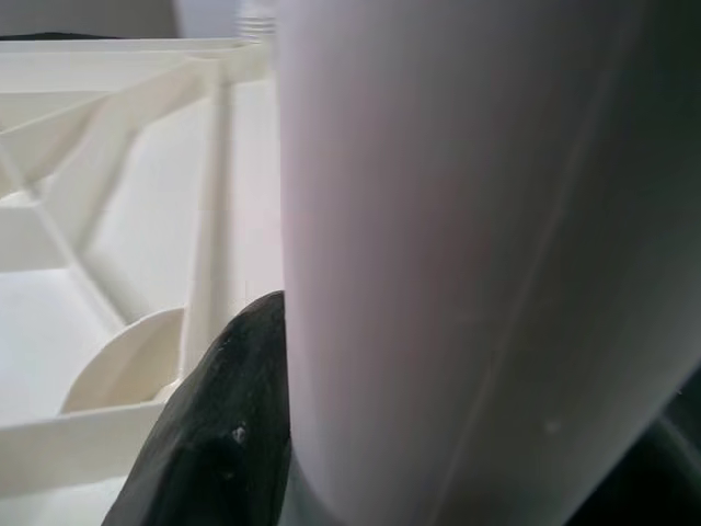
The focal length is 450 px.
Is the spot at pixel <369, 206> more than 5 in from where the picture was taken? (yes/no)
No.
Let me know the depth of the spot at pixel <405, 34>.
Around 1.7 in.
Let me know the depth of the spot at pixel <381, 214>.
Around 2.0 in.
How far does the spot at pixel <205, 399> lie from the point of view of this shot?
Around 2.4 in.
